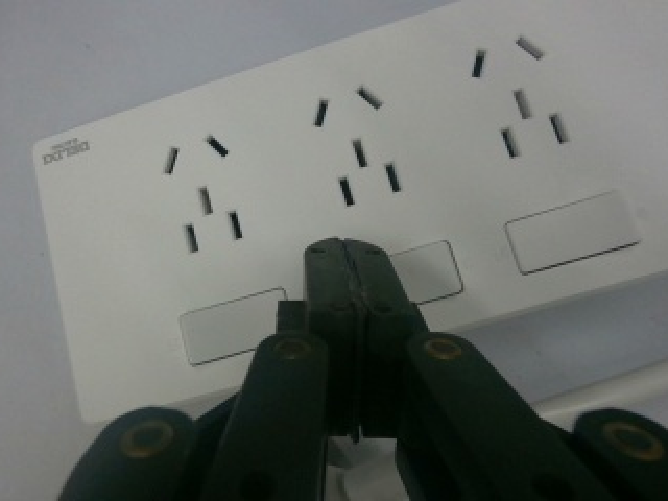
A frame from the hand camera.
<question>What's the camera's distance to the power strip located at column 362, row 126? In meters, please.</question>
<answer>0.123m</answer>
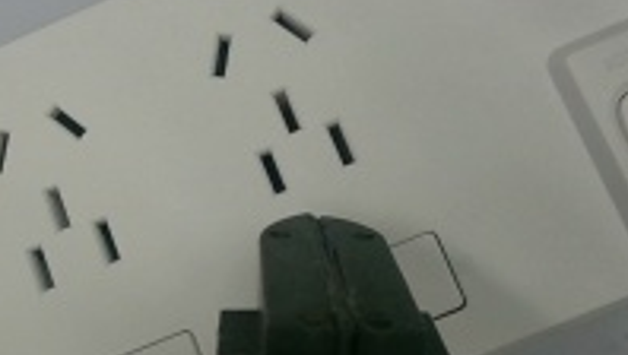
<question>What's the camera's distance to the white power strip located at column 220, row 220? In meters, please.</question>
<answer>0.118m</answer>
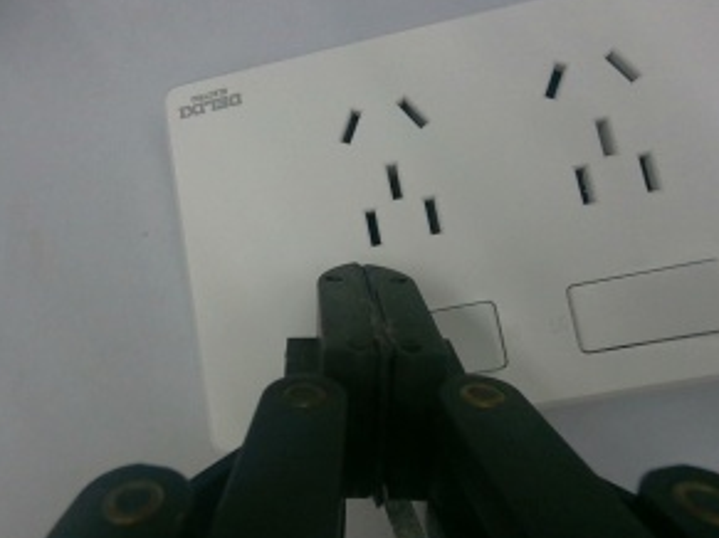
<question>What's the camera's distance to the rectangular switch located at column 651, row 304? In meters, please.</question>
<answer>0.110m</answer>
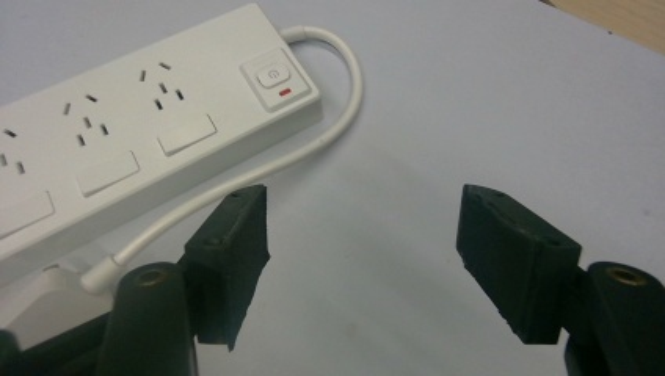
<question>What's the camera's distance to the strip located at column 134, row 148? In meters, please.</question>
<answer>0.181m</answer>
